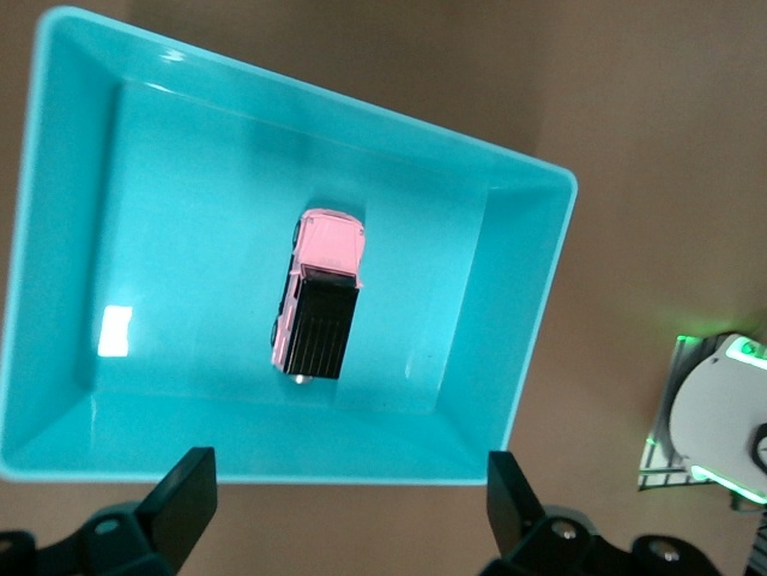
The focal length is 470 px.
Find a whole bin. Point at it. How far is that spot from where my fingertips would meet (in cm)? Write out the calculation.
Where the fingertips would meet: at (355, 459), depth ~ 16.4 cm
Whole bin: at (527, 312), depth ~ 35.0 cm
Forward = object depth - fingertip depth = 35.0 - 16.4 = 18.6 cm
Right of the fingertips ~ 11.8 cm
Down from the fingertips ~ -4.3 cm
Straight-line distance = sqrt(forward**2 + right**2 + down**2) = sqrt(18.6**2 + 11.8**2 + (-4.3)**2) = 22.4 cm
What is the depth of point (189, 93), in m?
0.31
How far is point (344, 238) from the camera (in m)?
0.35
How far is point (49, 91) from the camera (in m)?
0.22
